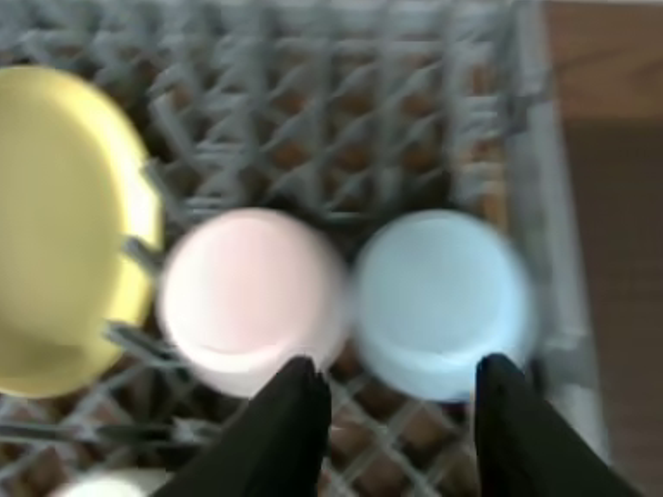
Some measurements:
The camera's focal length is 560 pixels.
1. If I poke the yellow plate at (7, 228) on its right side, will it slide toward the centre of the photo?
No
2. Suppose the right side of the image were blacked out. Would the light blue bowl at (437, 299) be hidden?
Yes
